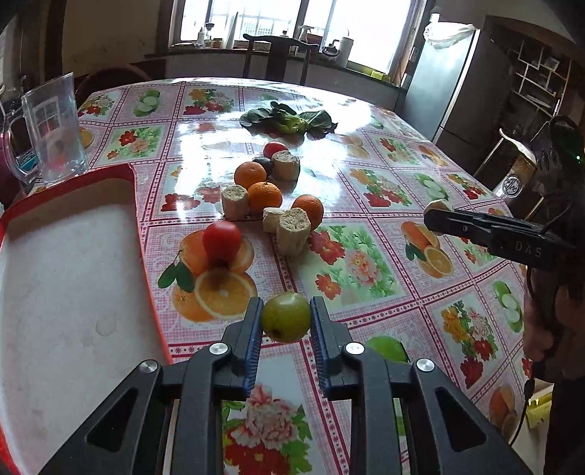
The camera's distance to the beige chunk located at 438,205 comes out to 176mm.
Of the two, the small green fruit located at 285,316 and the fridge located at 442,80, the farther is the fridge.
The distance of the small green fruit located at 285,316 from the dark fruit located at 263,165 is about 205mm.
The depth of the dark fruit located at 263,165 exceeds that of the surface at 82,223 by 96mm.
